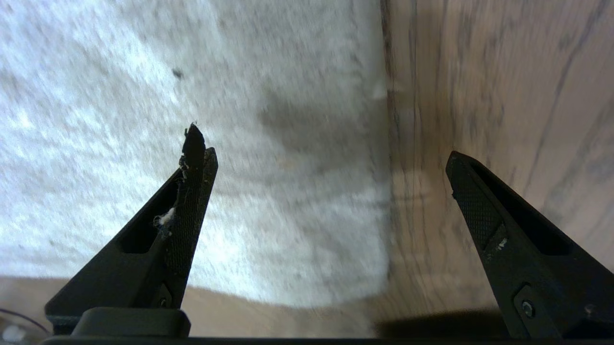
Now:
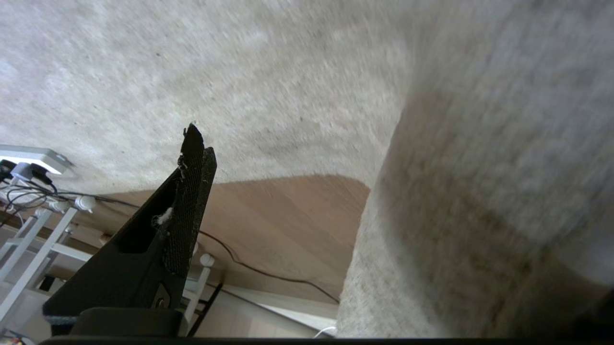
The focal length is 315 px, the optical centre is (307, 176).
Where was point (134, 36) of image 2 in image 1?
out of view
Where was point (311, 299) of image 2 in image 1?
out of view
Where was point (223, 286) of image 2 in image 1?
out of view
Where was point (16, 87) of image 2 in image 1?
out of view
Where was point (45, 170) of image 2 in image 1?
out of view
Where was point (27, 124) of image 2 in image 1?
out of view
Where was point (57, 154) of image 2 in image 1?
out of view
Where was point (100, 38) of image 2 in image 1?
out of view
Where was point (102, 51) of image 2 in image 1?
out of view
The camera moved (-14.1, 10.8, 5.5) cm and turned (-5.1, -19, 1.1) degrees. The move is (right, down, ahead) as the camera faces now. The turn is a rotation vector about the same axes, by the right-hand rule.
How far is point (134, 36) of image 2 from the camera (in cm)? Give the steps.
In image 1: out of view, so can't triangulate
Estimated depth ≈ 31.8 cm
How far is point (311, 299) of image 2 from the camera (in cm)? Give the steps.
In image 1: out of view, so can't triangulate
Estimated depth ≈ 128.7 cm
